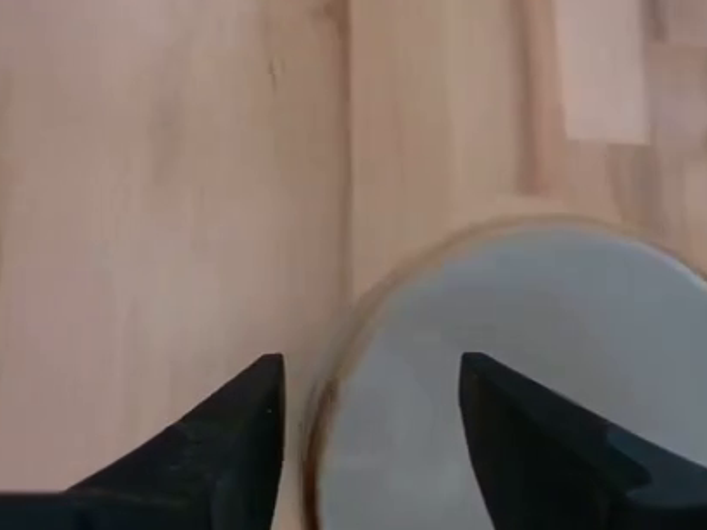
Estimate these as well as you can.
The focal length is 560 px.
Operator: In this picture, how far from the camera is the surface at 142,45?
[1] 21.2 cm [2] 31.1 cm
Robot: [1]
Operator: Would you say the surface at 177,208 sits under 15 cm away from the camera?
[1] No [2] Yes
Robot: [1]
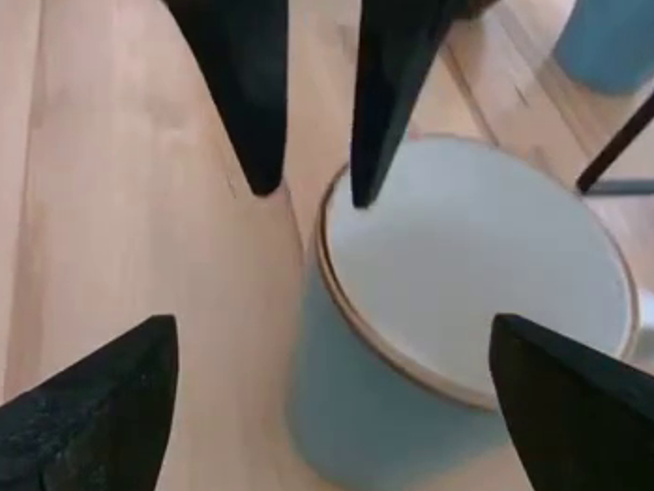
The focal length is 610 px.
Operator: In this picture, how far from the camera is the surface at 623,210?
[1] 38.5 cm [2] 67.8 cm [3] 21.9 cm
Robot: [1]
Operator: Would you say the surface at 72,431 sits under 10 cm away from the camera?
[1] Yes [2] No
Robot: [1]
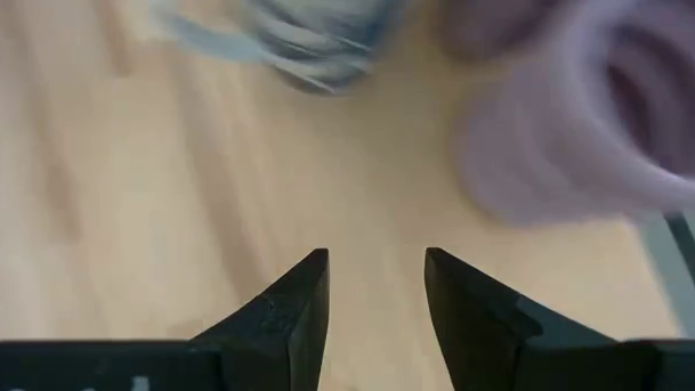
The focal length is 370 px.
Operator: In this picture, how far from the camera is the surface at 318,167?
[1] 16.6 cm [2] 36.2 cm
Robot: [2]
Operator: Would you say the surface at 501,382 sits under 10 cm away from the camera?
[1] No [2] Yes
Robot: [2]
